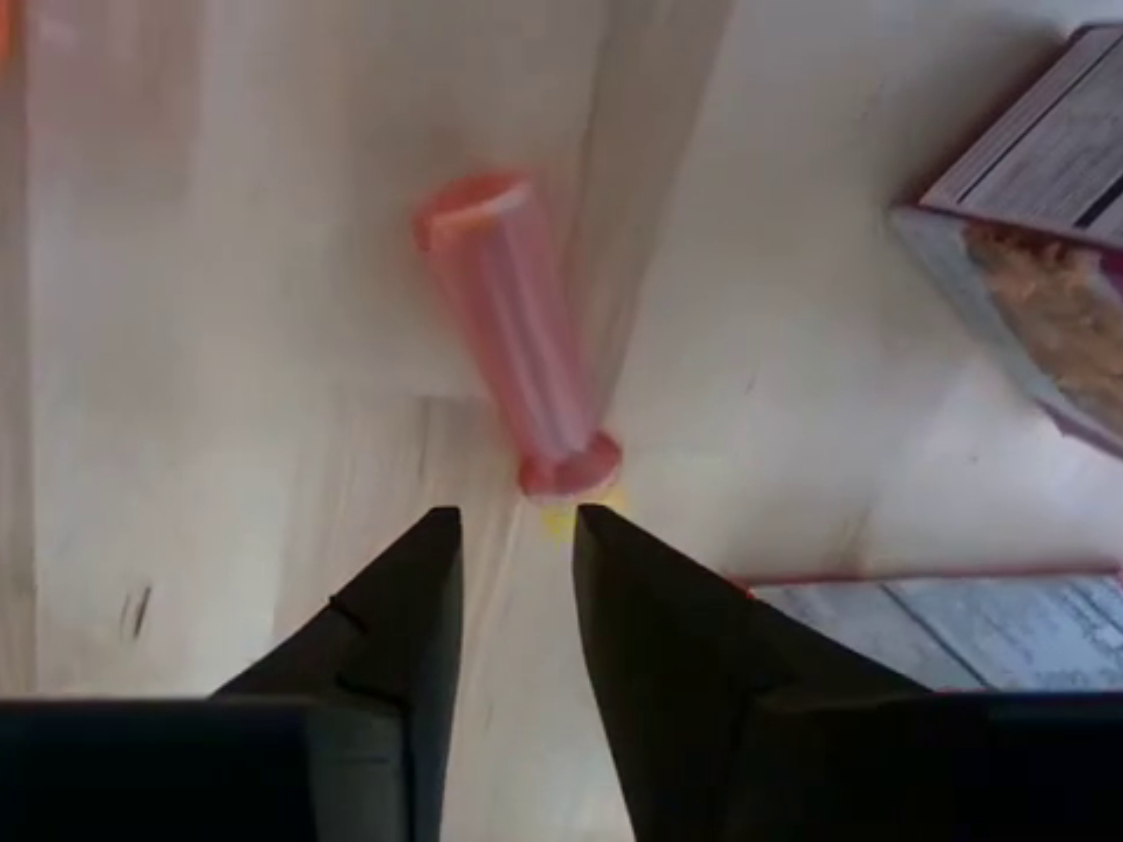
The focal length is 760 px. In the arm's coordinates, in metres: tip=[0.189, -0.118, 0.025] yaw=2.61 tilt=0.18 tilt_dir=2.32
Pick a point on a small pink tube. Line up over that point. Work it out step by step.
Small pink tube: pixel (518, 330)
Spot straight below the gripper: (482, 434)
Gap right in the picture ≈ 0.005 m
Gap up in the picture ≈ 0.021 m
Picture right, in the arm's axes = (cos(yaw), sin(yaw)) = (cos(2.61), sin(2.61)) = (-0.862, 0.507)
Picture up, in the arm's axes = (-sin(yaw), cos(yaw)) = (-0.507, -0.862)
Move = gap right × picture right + gap up × picture up = 0.005 × (-0.862, 0.507) + 0.021 × (-0.507, -0.862) = (-0.015, -0.016) m
Goal = tip + move = (0.189, -0.118) + (-0.015, -0.016) = (0.174, -0.134) m
Distance to move = √((-0.015)² + (-0.016)²) = 0.022 m
Lined up to begin with (within 0.02 m)? 0.022 ≥ 0.02, so no
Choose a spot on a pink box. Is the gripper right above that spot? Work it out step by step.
Pink box: pixel (1098, 235)
Spot straight below the gripper: (482, 434)
Gap right in the picture ≈ 0.079 m
Gap up in the picture ≈ 0.042 m
Picture right, in the arm's axes = (cos(yaw), sin(yaw)) = (cos(2.61), sin(2.61)) = (-0.862, 0.507)
Picture up, in the arm's axes = (-sin(yaw), cos(yaw)) = (-0.507, -0.862)
Move = gap right × picture right + gap up × picture up = 0.079 × (-0.862, 0.507) + 0.042 × (-0.507, -0.862) = (-0.089, 0.004) m
Goal = tip + move = (0.189, -0.118) + (-0.089, 0.004) = (0.100, -0.114) m
Distance to move = √((-0.089)² + 0.004²) = 0.089 m
Lined up (within 0.02 m)? 0.089 ≥ 0.02, so no
